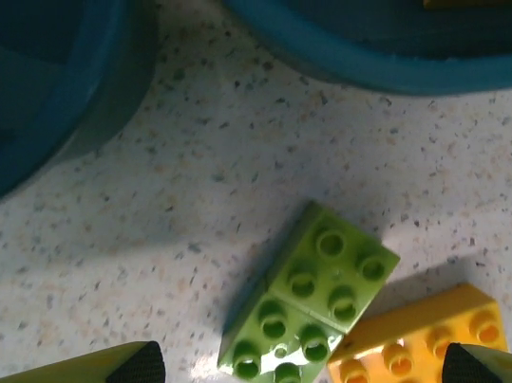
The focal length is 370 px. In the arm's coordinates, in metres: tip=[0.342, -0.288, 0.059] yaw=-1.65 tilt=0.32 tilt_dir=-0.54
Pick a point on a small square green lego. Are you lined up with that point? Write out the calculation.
Small square green lego: at (331, 269)
Spot straight below the gripper: (291, 317)
Gap right in the image: about 0.012 m
Gap up in the image: about 0.015 m
Image right, in the arm's axes = (cos(yaw), sin(yaw)) = (cos(-1.65), sin(-1.65)) = (-0.079, -0.997)
Image up, in the arm's axes = (-sin(yaw), cos(yaw)) = (0.997, -0.079)
Move = gap right * image right + gap up * image up = 0.012 * (-0.079, -0.997) + 0.015 * (0.997, -0.079) = (0.014, -0.013) m
Goal = tip + move = (0.342, -0.288) + (0.014, -0.013) = (0.356, -0.301) m
Distance to move = sqrt(0.014^2 + (-0.013)^2) = 0.019 m
Lined up (within 0.02 m)? 0.019 < 0.02, so yes
